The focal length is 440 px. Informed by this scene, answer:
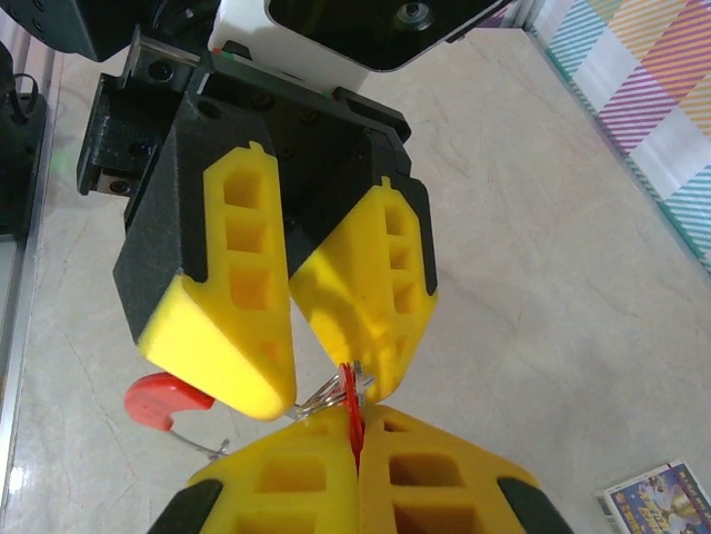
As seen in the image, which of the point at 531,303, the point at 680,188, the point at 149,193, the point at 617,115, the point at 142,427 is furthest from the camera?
the point at 617,115

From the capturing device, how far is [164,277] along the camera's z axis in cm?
9.2

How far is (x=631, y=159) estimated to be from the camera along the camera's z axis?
626mm

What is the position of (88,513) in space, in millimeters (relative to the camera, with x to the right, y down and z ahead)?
(-184, 172, 304)

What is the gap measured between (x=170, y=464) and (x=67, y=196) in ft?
0.948

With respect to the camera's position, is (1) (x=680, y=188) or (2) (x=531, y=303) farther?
(1) (x=680, y=188)

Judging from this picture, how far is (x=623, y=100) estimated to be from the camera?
0.628 meters

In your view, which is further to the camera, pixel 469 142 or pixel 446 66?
pixel 446 66

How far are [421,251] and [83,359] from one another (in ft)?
1.106

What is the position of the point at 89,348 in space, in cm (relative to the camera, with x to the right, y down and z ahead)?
(-21.9, 6.7, 36.3)

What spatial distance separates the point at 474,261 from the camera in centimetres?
47.3

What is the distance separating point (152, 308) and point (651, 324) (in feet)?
1.718

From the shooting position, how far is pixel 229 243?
97 mm

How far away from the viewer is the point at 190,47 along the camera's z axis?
126 mm

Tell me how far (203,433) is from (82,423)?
9.2 cm

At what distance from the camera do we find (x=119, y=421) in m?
0.338

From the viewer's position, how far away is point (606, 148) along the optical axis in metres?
0.616

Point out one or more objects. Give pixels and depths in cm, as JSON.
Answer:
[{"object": "picture card", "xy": [656, 502], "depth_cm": 35.1}, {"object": "red key", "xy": [350, 389], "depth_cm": 8.6}]
